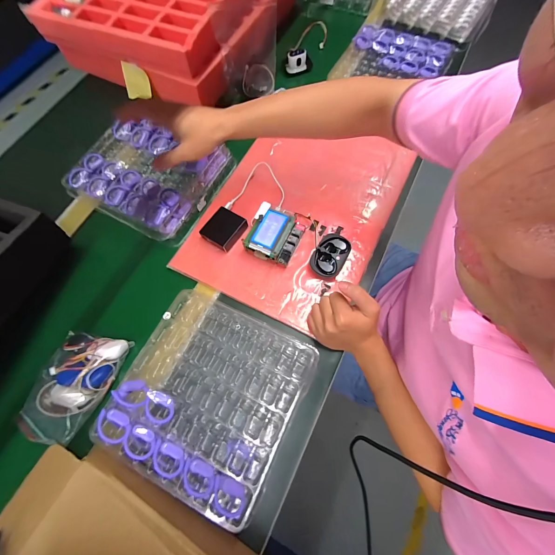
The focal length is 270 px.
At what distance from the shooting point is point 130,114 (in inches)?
16.25

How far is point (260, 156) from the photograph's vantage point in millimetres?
603

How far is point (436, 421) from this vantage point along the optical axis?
30.1 centimetres

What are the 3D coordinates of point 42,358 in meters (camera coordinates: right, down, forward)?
(-0.411, 0.142, 0.465)

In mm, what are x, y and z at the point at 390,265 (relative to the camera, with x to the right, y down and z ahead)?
(284, -31, 669)

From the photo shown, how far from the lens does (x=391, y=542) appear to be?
3.261ft

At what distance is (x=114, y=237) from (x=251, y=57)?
53.5cm

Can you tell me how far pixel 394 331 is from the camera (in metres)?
0.478

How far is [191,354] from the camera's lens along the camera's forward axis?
0.440m

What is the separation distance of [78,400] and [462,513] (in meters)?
0.517

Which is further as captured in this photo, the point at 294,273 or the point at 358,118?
the point at 294,273

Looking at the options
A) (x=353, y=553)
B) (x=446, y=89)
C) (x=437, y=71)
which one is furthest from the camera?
(x=353, y=553)

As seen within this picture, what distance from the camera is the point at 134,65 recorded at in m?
0.613

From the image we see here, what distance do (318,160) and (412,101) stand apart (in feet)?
0.891

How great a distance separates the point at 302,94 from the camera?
400 mm

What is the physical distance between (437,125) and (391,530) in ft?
4.512

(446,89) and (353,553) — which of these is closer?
(446,89)

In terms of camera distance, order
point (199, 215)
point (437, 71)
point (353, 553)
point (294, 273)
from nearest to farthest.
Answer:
1. point (294, 273)
2. point (199, 215)
3. point (437, 71)
4. point (353, 553)

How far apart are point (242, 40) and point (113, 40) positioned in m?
0.280

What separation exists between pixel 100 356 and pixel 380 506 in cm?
124.9

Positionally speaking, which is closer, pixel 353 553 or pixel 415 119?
pixel 415 119

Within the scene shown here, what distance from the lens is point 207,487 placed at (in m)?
0.370

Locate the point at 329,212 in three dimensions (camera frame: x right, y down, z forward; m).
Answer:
(0.109, -0.135, 0.552)
